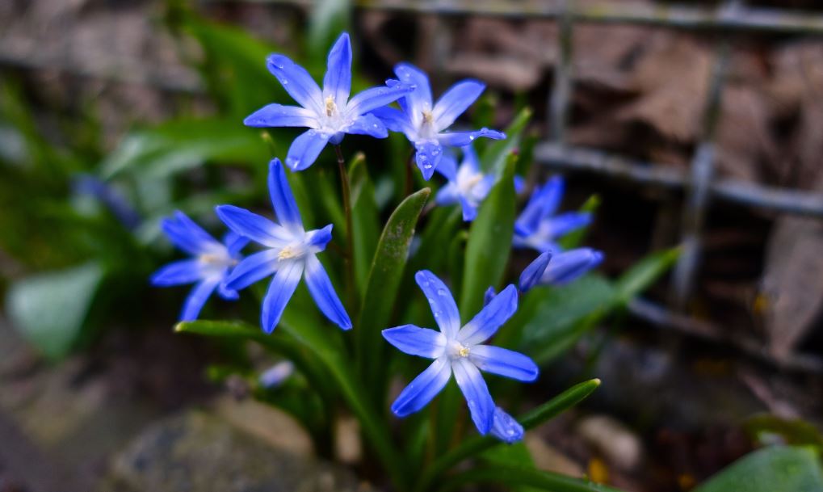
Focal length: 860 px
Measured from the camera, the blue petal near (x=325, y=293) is 18.7 centimeters away.
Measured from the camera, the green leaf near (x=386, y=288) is 20.6 centimeters away.
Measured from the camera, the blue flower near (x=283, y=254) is 18.8 centimeters away.
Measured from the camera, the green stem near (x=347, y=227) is 20.0 centimeters away.
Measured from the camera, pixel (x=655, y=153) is 30.2 centimeters away.
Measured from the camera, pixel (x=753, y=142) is 30.5 centimeters away.
